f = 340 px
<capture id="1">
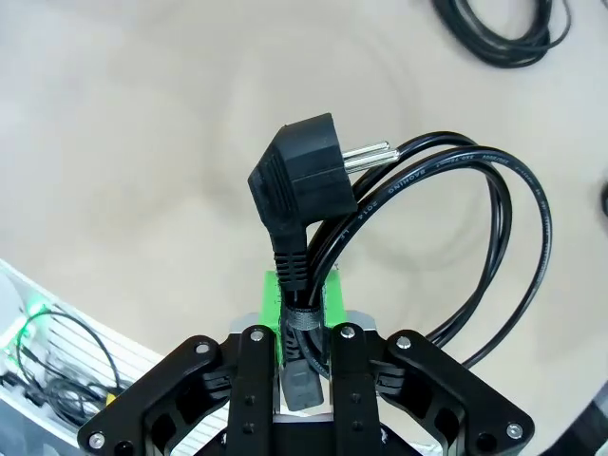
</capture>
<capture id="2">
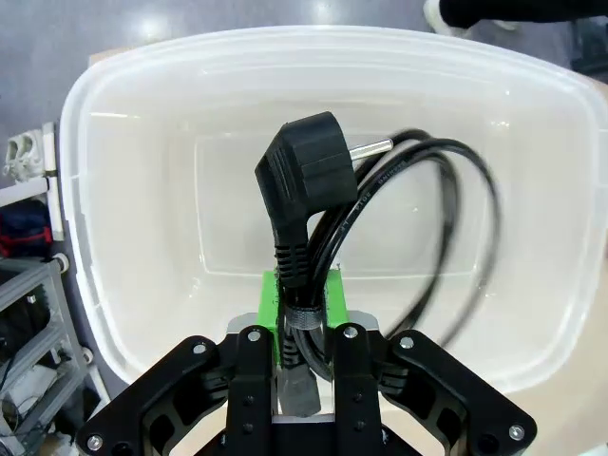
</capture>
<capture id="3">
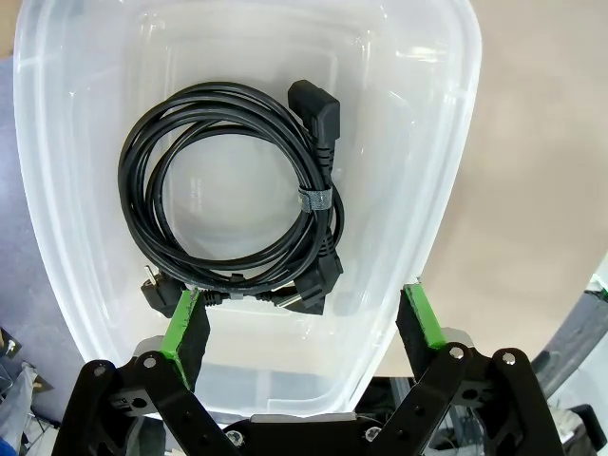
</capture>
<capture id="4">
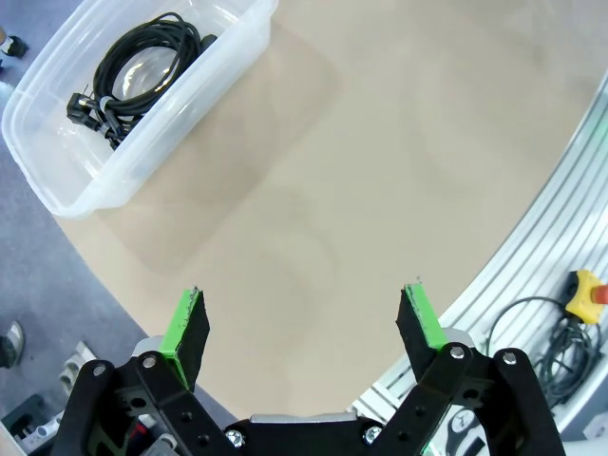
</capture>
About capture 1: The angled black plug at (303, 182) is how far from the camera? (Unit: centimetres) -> 11.3 centimetres
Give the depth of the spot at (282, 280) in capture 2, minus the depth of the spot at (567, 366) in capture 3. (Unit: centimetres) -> -174.2 centimetres
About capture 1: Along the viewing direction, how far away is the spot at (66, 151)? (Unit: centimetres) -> 24.9 centimetres
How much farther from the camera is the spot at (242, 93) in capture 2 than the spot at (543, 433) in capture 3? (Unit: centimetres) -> 16.3 centimetres
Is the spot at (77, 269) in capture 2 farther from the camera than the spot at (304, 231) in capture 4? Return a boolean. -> false
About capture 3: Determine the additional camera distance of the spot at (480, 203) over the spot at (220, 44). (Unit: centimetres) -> 8.5 centimetres
